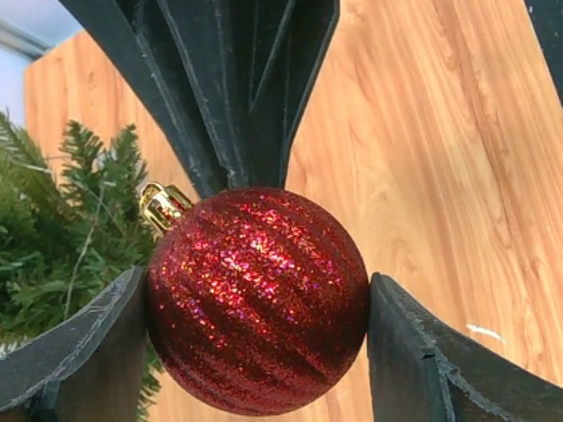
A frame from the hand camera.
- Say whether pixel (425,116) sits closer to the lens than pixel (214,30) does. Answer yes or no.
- no
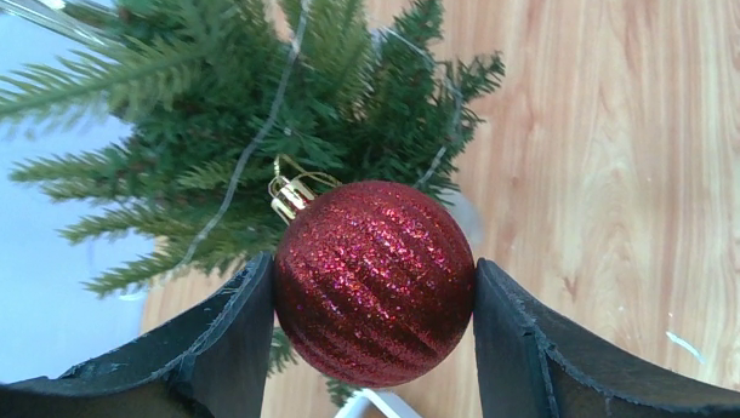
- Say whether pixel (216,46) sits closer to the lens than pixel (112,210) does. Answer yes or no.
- yes
